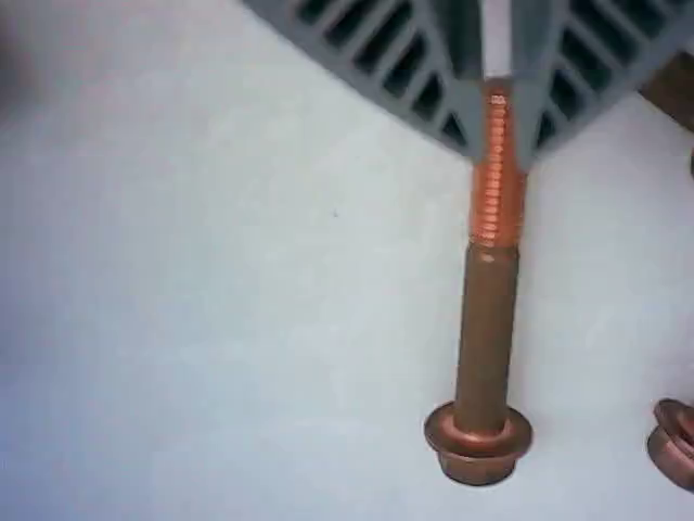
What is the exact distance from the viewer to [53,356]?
0.171 meters

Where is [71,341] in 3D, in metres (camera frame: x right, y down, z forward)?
(-0.092, 0.030, 0.173)

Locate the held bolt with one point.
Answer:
(487, 327)

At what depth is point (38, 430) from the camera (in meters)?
0.163

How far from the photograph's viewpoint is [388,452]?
160 millimetres

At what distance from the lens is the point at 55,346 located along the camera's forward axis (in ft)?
0.566

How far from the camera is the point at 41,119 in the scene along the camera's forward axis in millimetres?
188

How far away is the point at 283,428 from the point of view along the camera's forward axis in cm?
16.4

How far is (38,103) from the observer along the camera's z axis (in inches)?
7.39

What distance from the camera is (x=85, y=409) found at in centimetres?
16.6
